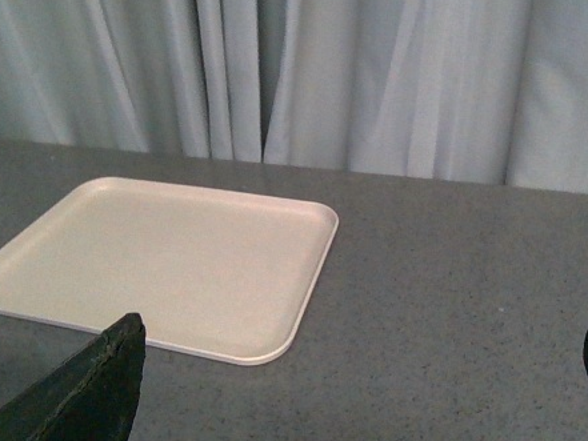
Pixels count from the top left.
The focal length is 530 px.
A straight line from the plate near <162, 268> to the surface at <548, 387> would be 13.5 inches long.
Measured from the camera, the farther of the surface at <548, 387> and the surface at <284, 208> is the surface at <284, 208>.
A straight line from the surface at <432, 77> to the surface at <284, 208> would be 8.2 inches long.
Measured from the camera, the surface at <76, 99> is 28.4 inches away.
